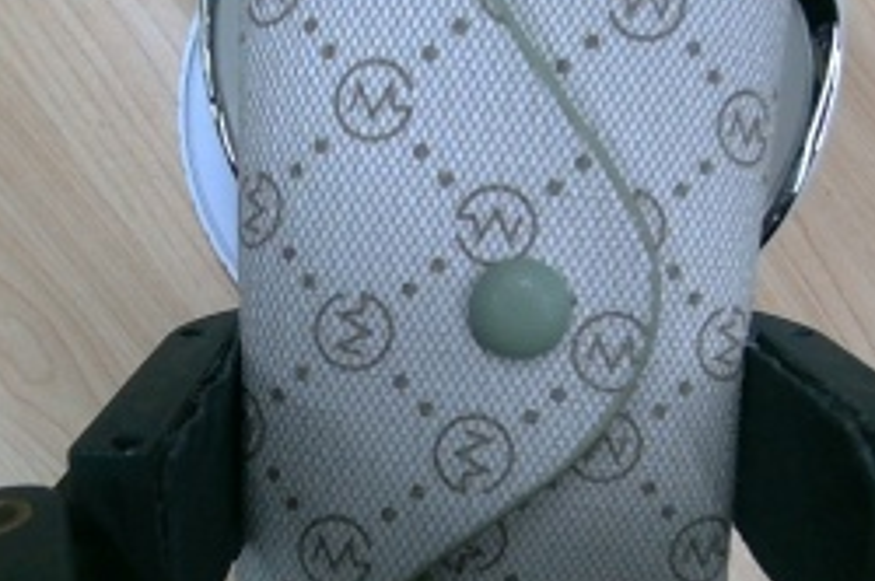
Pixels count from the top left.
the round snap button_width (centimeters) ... 1
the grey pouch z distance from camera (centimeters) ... 8
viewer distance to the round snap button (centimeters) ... 8
